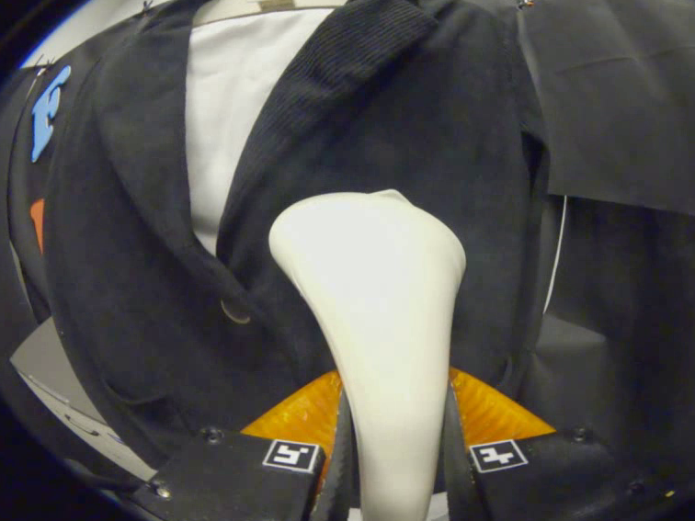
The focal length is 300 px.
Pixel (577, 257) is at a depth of 574 mm.
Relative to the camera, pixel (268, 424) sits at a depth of 91 mm.
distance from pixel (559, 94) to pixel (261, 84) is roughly 702 mm
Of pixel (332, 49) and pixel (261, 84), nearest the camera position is pixel (332, 49).
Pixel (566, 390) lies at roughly 577 mm from the camera.
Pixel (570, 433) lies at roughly 56 mm from the camera.
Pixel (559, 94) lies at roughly 450 mm from the camera.
